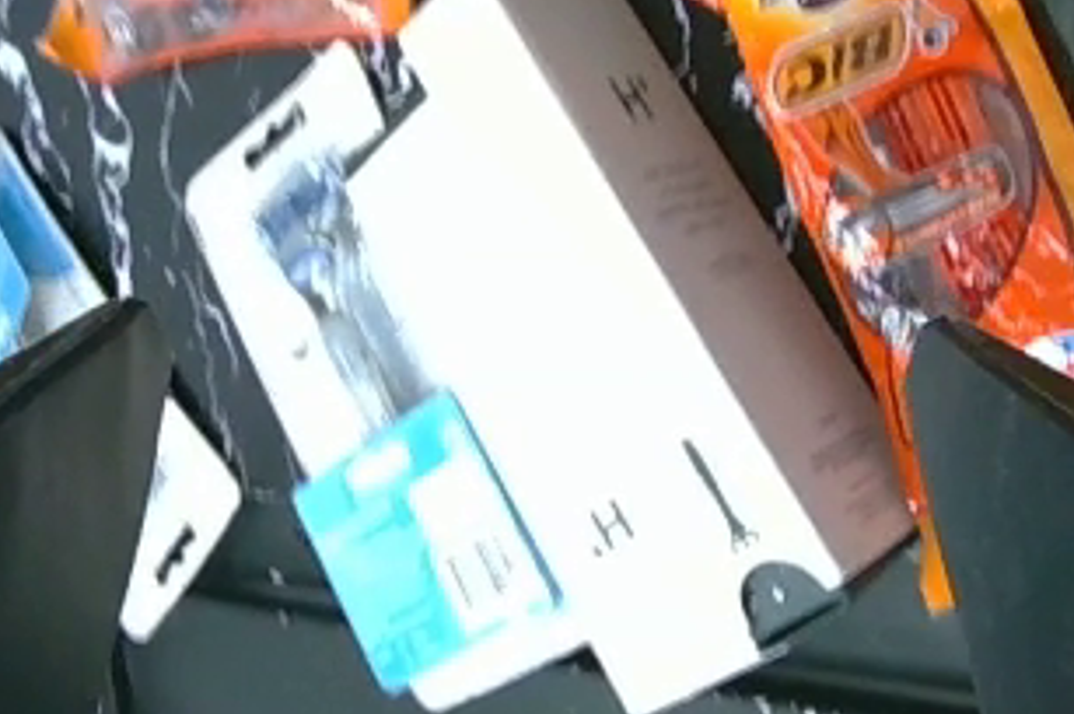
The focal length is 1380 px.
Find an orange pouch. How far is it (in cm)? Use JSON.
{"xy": [946, 190], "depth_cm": 29.7}
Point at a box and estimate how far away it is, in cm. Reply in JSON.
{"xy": [680, 435], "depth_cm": 30.5}
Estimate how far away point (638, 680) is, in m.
0.351
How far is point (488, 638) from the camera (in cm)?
40.5
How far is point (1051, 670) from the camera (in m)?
0.104
